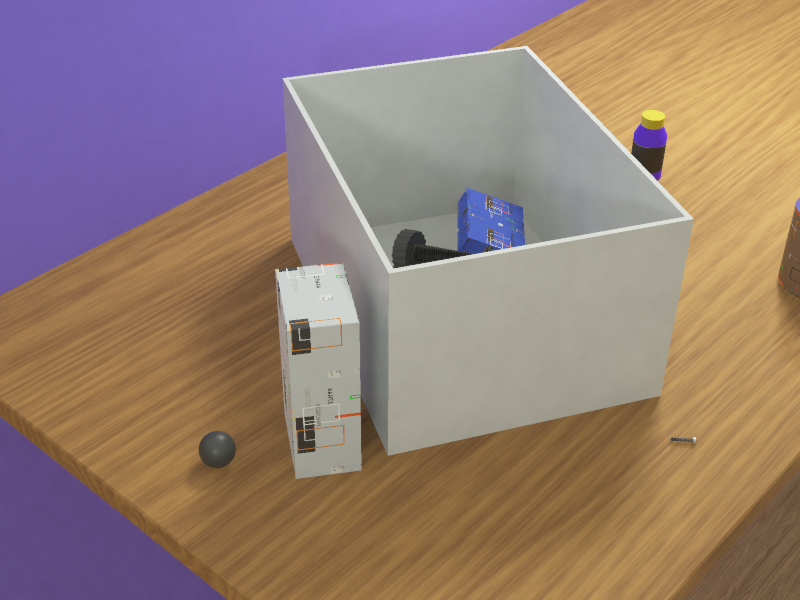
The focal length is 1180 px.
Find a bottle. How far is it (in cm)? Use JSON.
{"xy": [650, 142], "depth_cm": 154.7}
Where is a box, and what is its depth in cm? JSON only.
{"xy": [320, 368], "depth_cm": 105.7}
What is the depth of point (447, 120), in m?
1.428
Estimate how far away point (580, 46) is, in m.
1.931
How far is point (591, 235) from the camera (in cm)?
108.1
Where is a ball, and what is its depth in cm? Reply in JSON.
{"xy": [217, 449], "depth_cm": 112.2}
